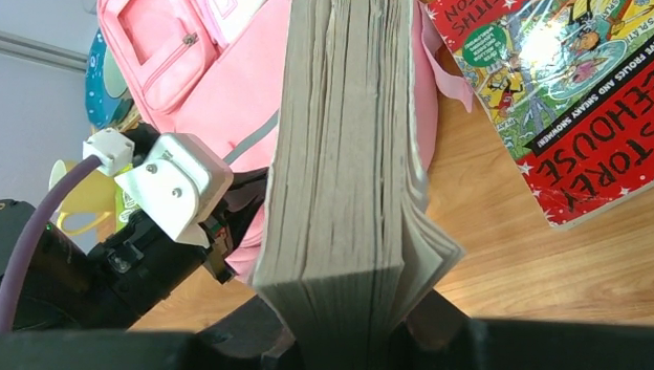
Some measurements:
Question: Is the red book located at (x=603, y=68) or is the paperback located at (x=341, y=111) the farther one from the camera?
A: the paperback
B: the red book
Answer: B: the red book

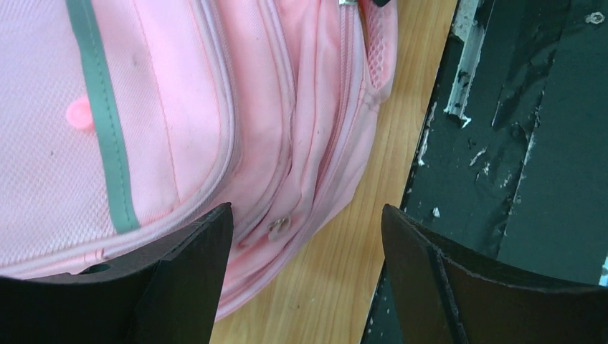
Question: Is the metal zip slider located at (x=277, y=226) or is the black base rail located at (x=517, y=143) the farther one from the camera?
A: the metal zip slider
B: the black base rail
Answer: B: the black base rail

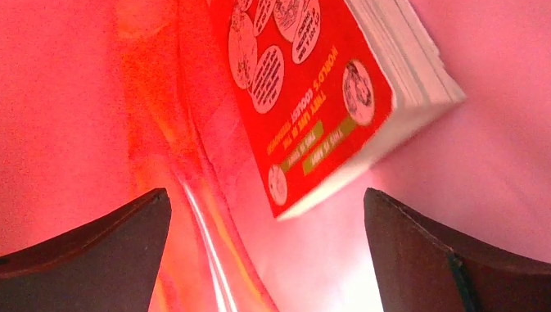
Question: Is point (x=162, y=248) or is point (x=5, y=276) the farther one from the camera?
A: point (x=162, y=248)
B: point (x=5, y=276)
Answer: A: point (x=162, y=248)

